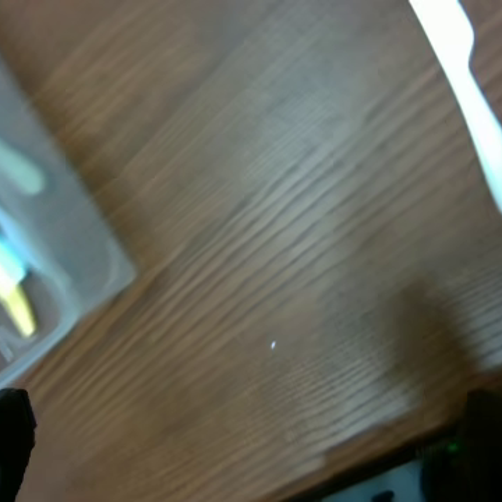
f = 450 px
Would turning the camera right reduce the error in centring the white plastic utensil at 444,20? Yes
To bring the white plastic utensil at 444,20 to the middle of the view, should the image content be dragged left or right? Left
